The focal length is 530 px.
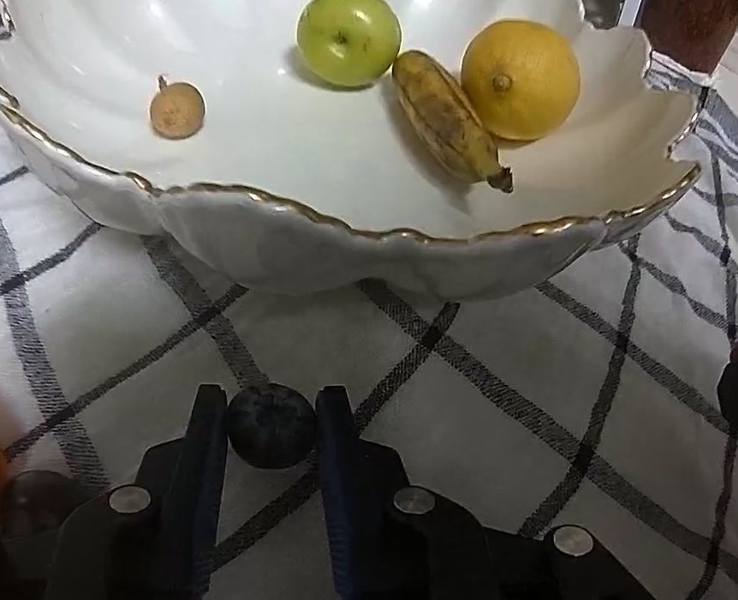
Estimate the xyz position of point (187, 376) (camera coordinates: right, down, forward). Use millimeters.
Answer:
(-51, 22, 143)

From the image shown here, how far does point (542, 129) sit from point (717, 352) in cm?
12.0

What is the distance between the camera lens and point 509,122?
20.3 cm

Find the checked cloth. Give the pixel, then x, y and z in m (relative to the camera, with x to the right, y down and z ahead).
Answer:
(106, 303), at (-0.083, 0.002, 0.152)

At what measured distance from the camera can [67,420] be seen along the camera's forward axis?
4.98 inches

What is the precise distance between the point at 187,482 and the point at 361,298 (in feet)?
0.32

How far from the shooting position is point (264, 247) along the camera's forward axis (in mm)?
104

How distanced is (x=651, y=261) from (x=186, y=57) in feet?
0.80

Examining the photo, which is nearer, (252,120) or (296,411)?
(296,411)

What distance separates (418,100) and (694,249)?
153 millimetres

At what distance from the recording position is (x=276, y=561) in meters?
0.12

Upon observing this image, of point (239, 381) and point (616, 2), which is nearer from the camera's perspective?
point (239, 381)

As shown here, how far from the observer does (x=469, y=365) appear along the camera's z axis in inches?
6.41

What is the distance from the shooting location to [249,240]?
102mm

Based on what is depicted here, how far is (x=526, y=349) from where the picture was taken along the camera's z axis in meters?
0.17

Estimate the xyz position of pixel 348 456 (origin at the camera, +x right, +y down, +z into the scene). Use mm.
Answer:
(-3, 29, 96)

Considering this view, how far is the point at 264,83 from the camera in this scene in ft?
0.77

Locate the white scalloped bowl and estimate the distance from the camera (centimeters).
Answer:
[337,235], 9.7 centimeters

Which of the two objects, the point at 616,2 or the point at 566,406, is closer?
the point at 566,406

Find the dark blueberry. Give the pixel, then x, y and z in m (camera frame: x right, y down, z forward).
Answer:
[270, 425], at (-0.022, 0.029, 0.116)
